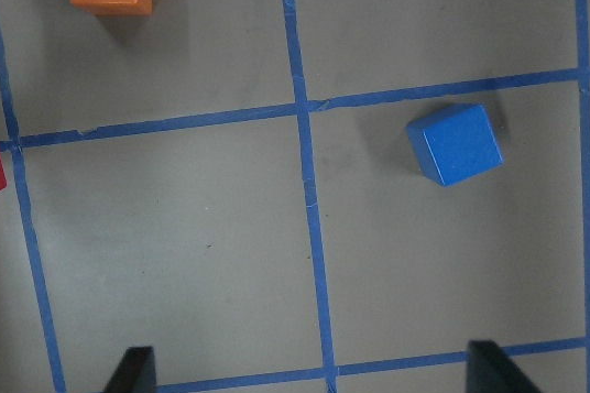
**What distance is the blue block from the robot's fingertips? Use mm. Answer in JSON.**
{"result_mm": 269}

